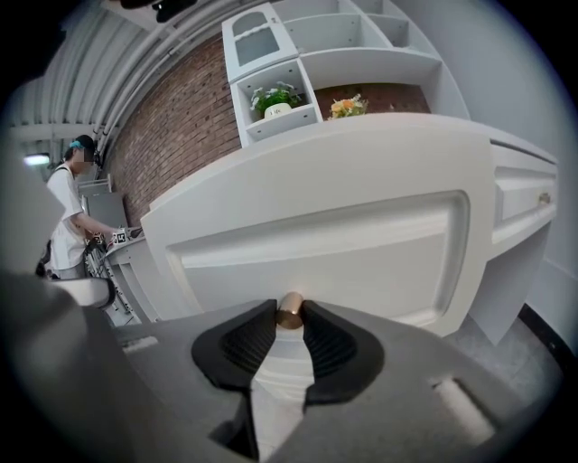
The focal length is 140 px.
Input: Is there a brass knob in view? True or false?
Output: true
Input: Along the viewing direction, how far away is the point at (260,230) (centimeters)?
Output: approx. 10.4 centimetres
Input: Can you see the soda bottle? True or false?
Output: false
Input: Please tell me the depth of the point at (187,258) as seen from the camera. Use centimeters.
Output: approx. 12.6 centimetres
